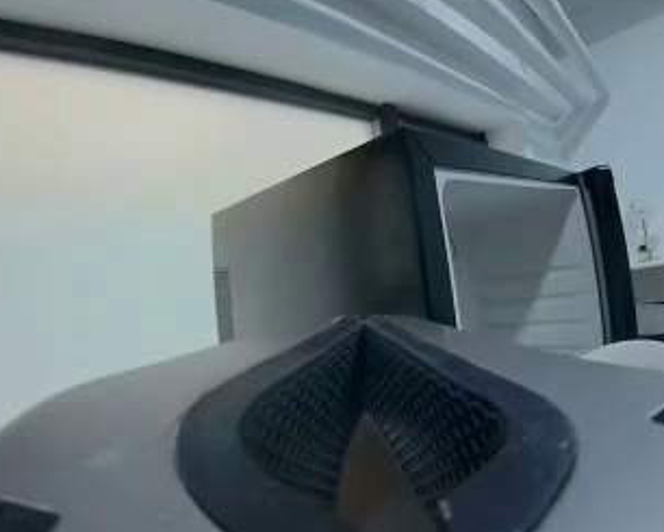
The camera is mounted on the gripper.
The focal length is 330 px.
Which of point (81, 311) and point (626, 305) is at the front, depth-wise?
Point (626, 305).
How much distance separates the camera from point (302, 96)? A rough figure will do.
Around 109 cm.
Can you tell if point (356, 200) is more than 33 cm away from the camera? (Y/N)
N.
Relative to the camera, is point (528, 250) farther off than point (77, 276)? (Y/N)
N.
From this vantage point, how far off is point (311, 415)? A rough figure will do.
Around 10 cm.
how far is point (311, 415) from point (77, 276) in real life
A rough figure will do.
Around 88 cm.
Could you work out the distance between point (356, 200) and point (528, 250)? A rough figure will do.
Around 39 cm.
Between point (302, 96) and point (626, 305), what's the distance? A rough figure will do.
Around 113 cm.
